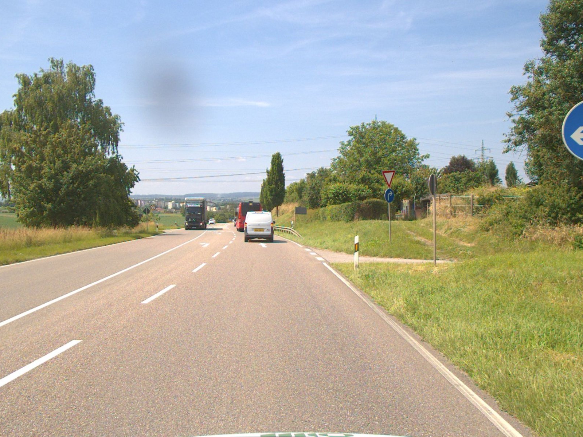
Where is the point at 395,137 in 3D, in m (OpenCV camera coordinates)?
(12.96, -9.67, 73.58)

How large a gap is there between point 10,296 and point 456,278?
960 centimetres

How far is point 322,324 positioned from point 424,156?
226 ft

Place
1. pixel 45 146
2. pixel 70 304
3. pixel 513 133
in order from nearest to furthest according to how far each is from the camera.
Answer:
pixel 70 304 → pixel 513 133 → pixel 45 146

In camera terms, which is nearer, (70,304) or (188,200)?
(70,304)

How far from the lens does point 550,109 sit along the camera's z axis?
24630 mm

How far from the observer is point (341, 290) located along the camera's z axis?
12828mm

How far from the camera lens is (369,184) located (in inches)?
2761

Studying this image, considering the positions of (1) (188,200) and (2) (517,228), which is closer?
(2) (517,228)

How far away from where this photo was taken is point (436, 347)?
23.5ft

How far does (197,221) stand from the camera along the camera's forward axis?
250 ft

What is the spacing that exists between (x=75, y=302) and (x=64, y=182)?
31848mm

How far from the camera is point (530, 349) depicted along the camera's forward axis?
6497 mm

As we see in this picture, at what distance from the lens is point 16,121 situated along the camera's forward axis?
163 ft

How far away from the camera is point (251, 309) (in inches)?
394

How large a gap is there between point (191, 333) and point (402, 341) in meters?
2.76

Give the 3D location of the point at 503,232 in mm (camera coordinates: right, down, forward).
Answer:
(8510, 557, 23936)

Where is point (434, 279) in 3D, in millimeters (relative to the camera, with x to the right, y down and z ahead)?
(3446, 1415, 14351)

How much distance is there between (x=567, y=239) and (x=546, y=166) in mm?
5449

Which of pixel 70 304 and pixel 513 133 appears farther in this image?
pixel 513 133

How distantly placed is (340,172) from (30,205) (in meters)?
45.4

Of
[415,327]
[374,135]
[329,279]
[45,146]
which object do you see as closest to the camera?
[415,327]

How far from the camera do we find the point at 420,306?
29.9 feet
